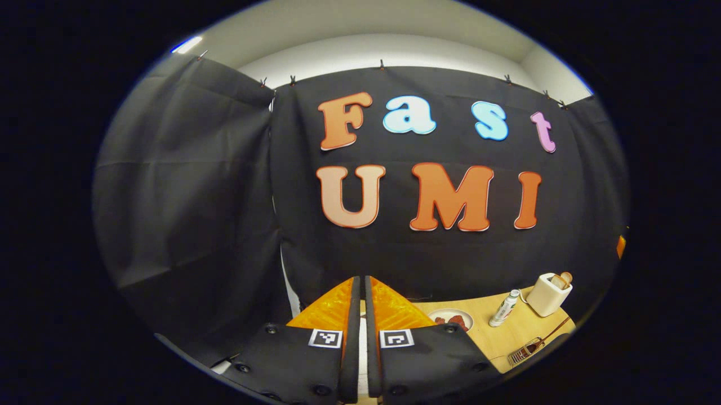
Query: How far does the spot at 467,192 lie from the point of view of this shot in m? Leave out the unit.
Result: 0.631
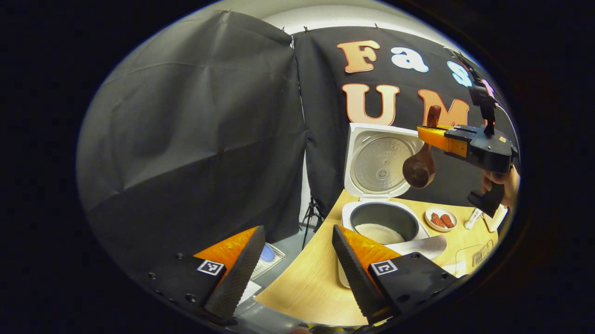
Query: How far does the open rice cooker at 383,221 lie from the point of view of this shot in m? Leave out the unit.
Result: 0.413
